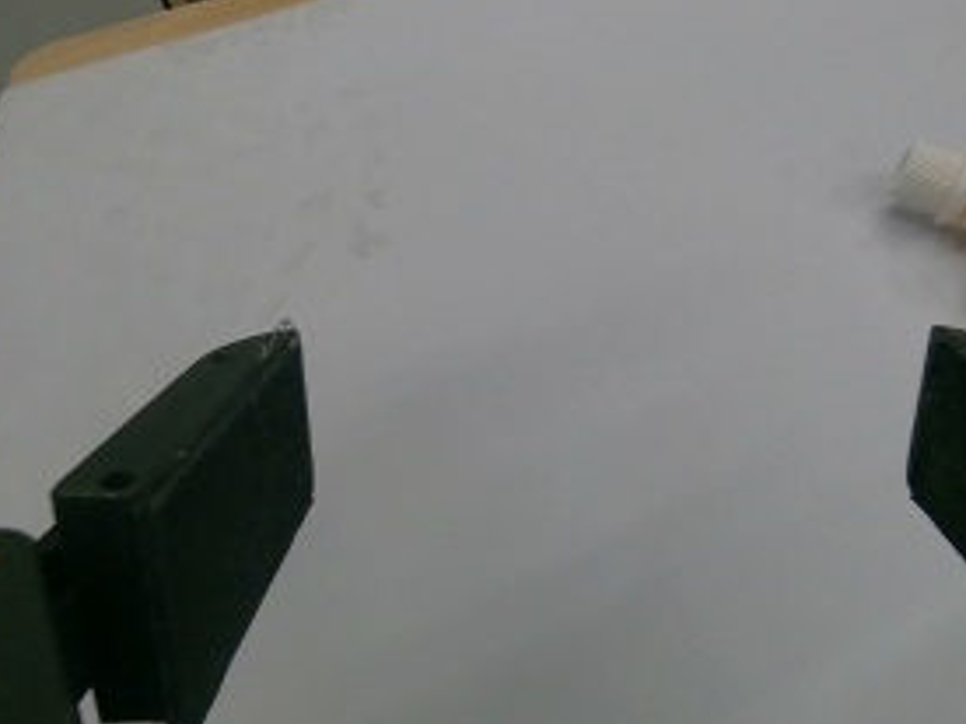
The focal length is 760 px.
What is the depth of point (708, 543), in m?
0.162
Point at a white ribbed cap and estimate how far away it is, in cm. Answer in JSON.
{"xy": [932, 176], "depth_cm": 20.6}
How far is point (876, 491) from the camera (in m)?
0.166
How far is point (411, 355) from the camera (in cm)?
20.5
